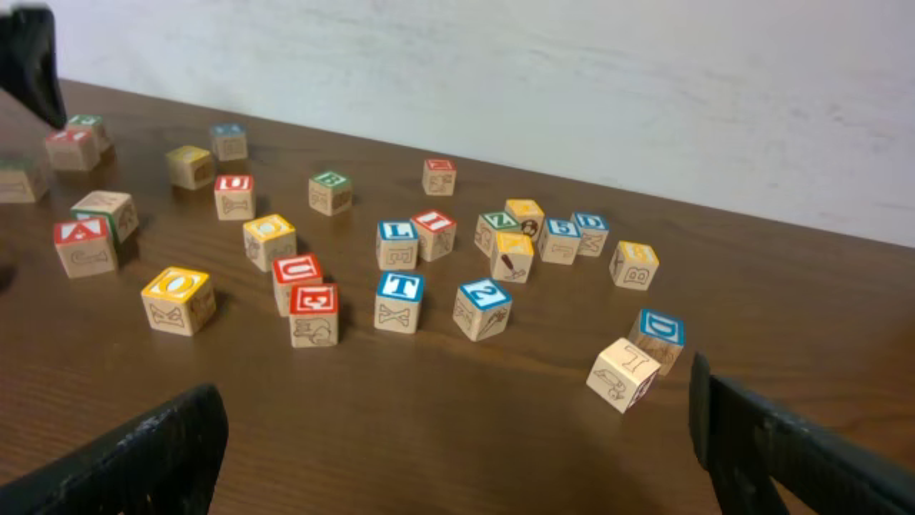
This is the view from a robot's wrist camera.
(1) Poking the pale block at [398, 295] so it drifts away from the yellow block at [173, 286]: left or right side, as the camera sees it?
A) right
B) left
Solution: B
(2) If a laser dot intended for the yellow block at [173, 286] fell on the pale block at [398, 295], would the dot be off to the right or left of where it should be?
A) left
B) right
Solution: B
